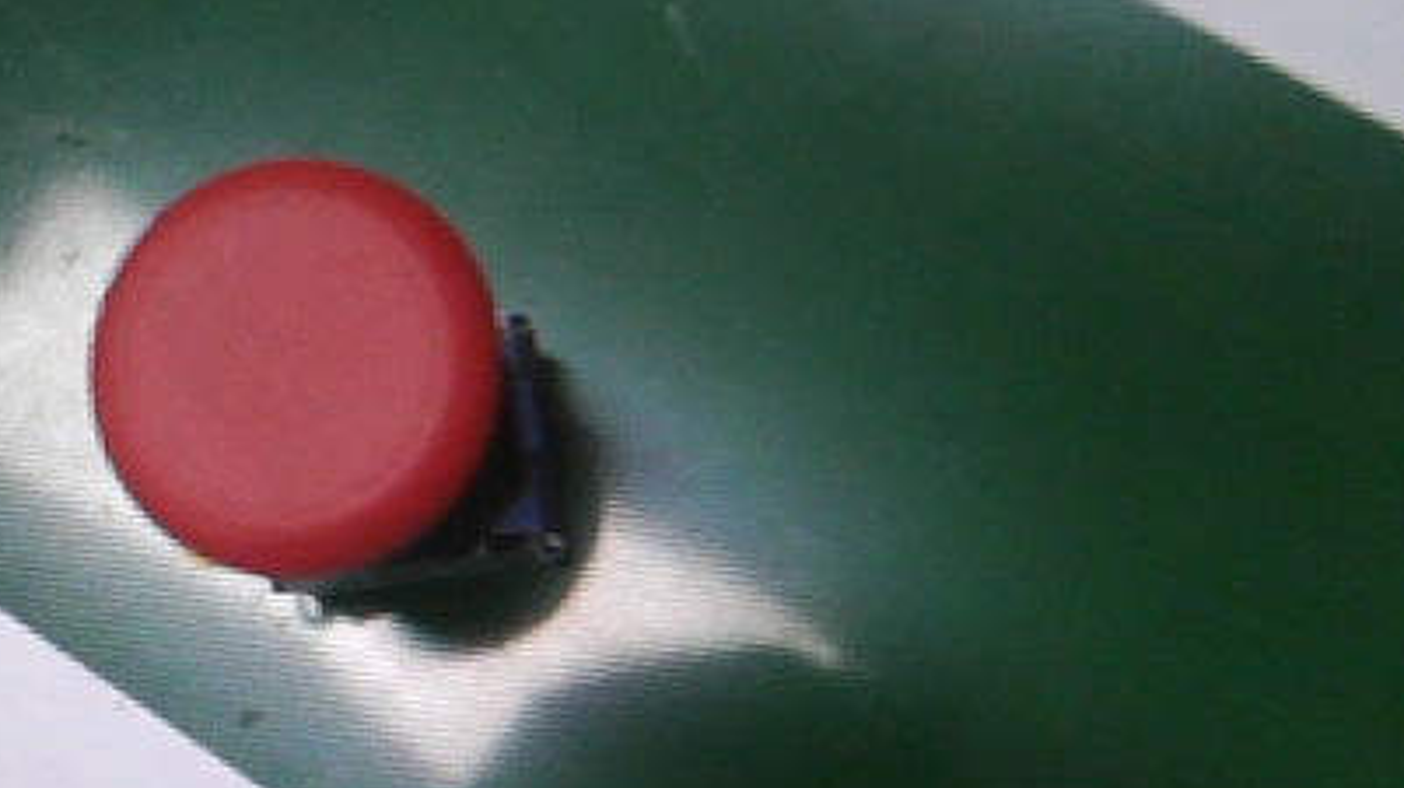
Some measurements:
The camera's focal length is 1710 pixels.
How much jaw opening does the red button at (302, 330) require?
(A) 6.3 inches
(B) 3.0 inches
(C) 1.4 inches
C
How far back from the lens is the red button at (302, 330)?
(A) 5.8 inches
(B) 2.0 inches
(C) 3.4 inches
A
